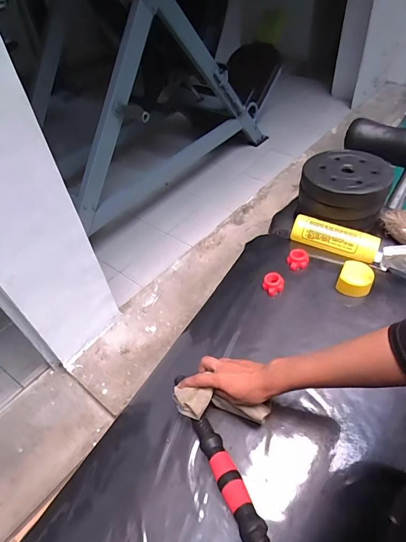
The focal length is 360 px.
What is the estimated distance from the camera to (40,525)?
0.55 metres

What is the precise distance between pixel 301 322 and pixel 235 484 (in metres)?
0.30

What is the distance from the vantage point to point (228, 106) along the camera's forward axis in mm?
2277

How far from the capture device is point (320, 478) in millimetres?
504

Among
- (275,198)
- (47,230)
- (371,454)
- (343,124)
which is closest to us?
(371,454)

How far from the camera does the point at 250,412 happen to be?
1.689 feet

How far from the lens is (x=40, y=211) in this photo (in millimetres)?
947

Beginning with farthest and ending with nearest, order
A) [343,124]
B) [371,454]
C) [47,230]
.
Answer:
1. [343,124]
2. [47,230]
3. [371,454]

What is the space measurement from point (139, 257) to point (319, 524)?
1.64 meters

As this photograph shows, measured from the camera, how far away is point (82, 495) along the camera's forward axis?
1.798 feet

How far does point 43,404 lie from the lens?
1229 millimetres

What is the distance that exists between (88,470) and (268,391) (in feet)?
1.08

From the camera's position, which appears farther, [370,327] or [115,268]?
[115,268]

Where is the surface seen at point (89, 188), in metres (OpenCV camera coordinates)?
(-0.560, -0.407, 1.772)

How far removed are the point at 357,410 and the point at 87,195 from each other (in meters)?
1.57

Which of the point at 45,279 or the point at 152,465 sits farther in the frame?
the point at 45,279

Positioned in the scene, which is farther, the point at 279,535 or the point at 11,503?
the point at 11,503

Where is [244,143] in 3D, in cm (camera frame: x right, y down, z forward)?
(29.5, -90.7, 255.7)

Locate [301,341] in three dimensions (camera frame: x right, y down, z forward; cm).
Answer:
(17.1, 12.3, 62.4)

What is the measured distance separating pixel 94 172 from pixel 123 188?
0.55 meters

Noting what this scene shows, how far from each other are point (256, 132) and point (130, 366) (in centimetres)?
203.6

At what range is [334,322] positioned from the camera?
2.113ft

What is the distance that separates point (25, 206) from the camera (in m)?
0.91
